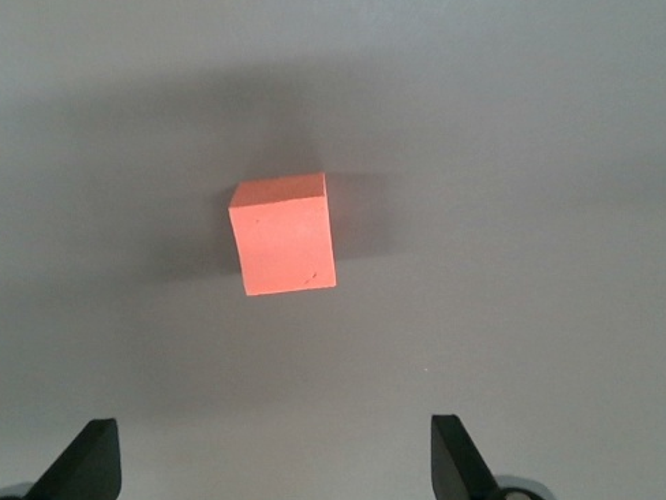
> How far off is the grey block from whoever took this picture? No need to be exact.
I don't see a grey block.
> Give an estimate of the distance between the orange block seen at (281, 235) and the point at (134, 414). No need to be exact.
about 10 inches
